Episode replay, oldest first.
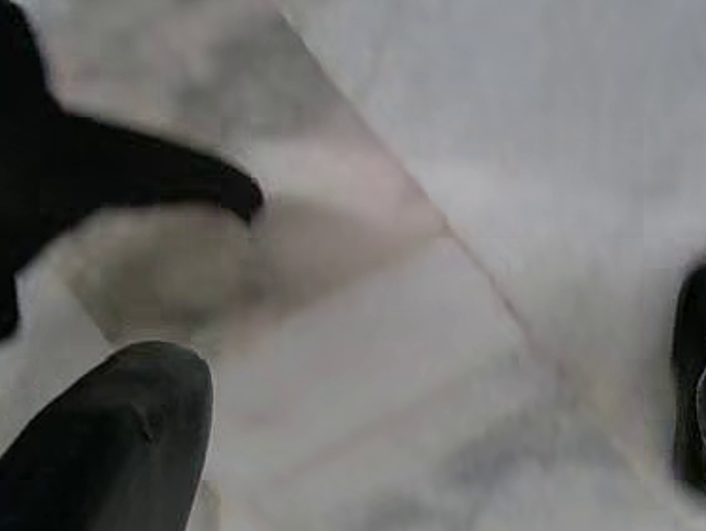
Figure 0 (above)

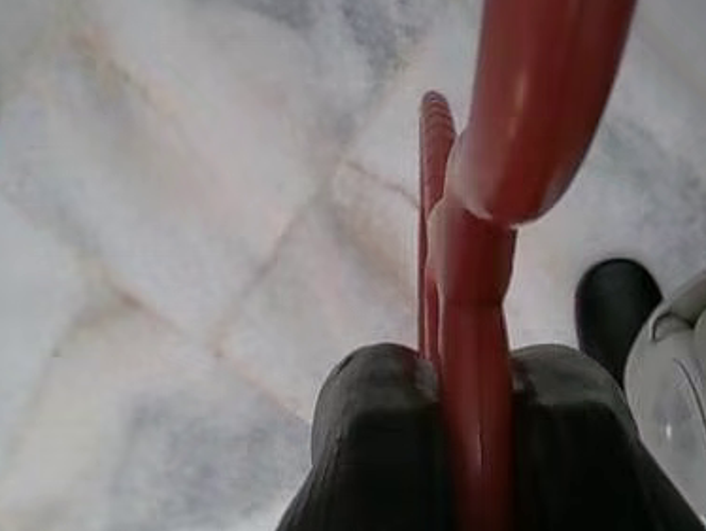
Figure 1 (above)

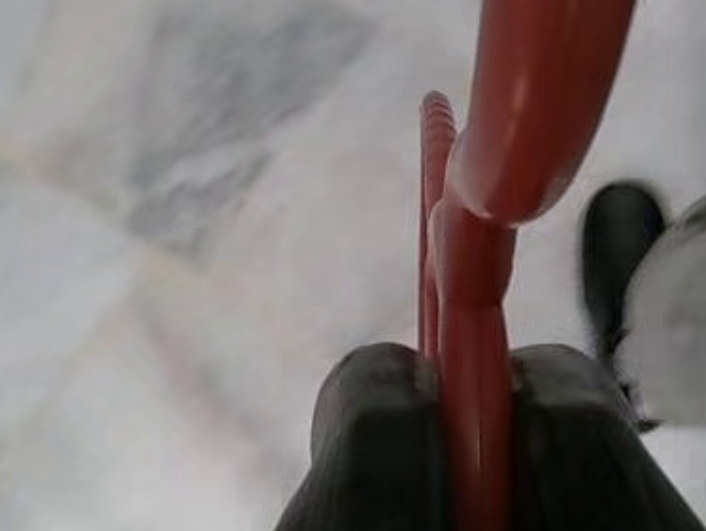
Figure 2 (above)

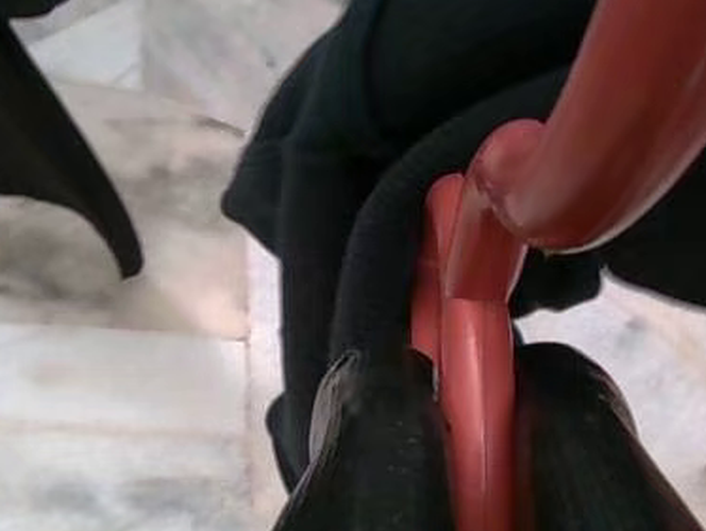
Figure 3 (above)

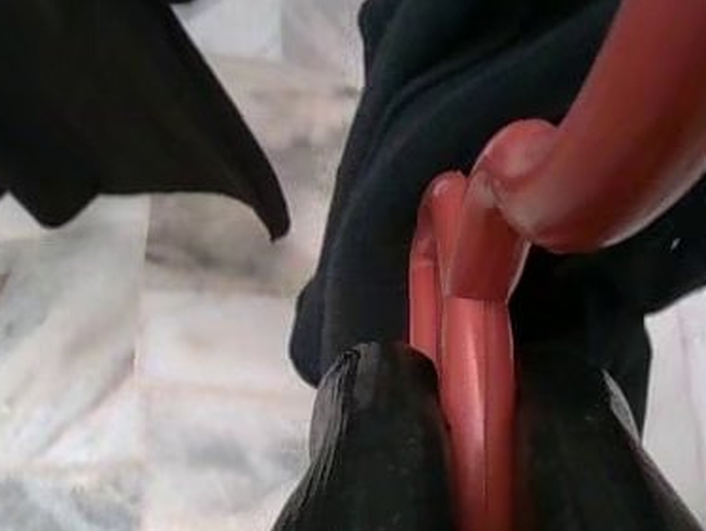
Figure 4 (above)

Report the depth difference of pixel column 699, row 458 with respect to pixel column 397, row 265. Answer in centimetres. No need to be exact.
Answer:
63
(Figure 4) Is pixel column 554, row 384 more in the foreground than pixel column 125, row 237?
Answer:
yep
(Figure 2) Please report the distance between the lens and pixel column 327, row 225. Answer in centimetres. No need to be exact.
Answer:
64
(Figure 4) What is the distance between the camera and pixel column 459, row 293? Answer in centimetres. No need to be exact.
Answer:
8
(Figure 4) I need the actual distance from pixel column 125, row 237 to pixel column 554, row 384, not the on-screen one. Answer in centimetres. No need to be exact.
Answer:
100
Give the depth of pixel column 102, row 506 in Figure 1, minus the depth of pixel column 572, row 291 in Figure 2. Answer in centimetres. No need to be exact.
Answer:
10
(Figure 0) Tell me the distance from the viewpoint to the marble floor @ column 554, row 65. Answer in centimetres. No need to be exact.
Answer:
62
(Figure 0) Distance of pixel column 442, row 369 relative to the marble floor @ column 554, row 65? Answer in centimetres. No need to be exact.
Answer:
26
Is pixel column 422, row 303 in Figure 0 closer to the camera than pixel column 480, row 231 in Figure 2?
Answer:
nope
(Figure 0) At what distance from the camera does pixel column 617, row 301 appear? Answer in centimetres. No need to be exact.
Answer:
60
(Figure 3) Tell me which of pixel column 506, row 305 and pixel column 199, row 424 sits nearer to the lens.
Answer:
pixel column 506, row 305
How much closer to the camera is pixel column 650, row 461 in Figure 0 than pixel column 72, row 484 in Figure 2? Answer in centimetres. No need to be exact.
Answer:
12
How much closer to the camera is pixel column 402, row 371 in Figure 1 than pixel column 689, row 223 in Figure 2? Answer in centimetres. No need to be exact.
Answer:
20
